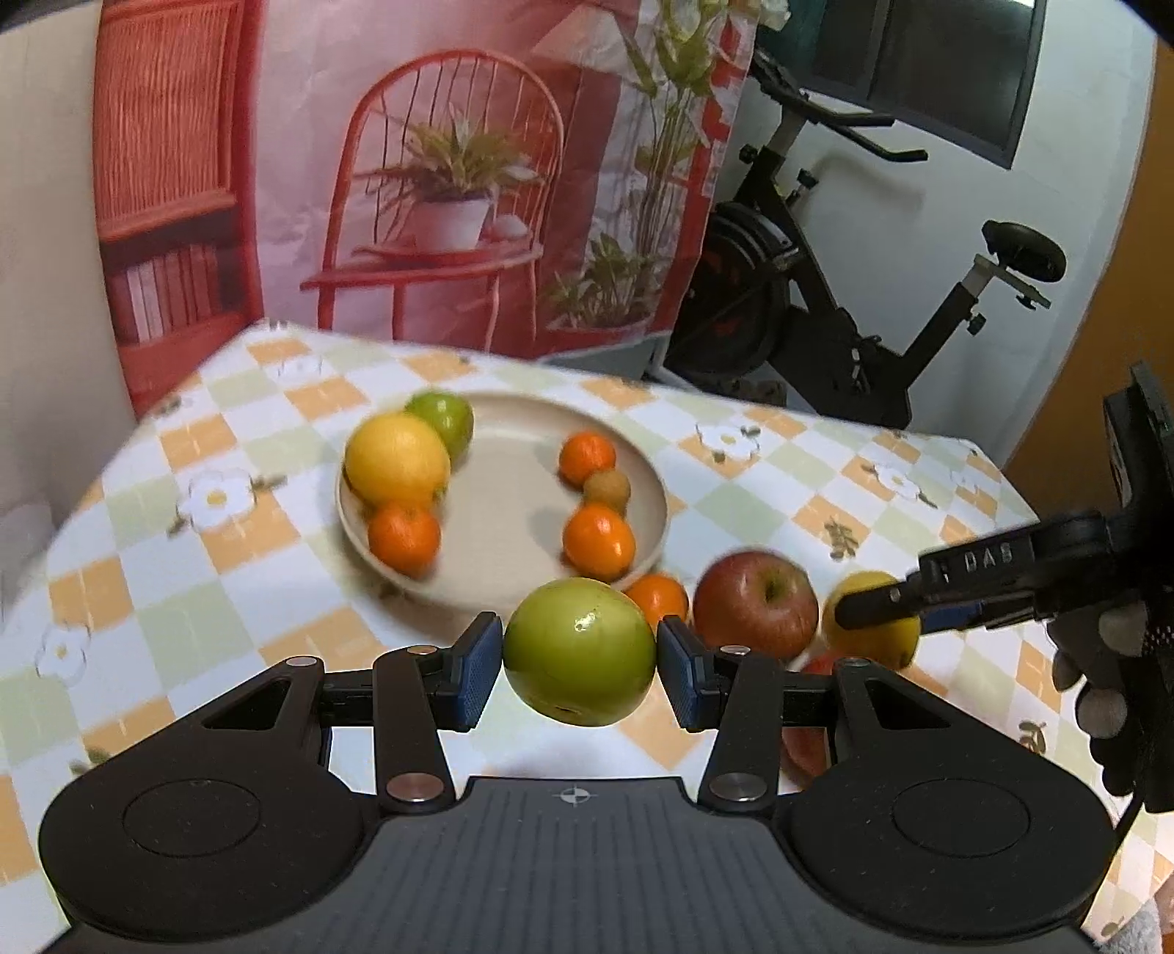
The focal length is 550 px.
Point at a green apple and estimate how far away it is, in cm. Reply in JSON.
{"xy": [580, 650], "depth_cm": 13.6}
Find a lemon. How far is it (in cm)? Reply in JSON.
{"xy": [396, 458], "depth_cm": 28.5}
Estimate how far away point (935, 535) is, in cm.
40.9
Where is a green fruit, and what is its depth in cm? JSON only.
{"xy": [442, 417], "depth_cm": 33.5}
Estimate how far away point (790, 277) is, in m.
1.234
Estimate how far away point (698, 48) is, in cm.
84.6
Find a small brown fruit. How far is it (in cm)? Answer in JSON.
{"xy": [608, 487], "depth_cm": 33.5}
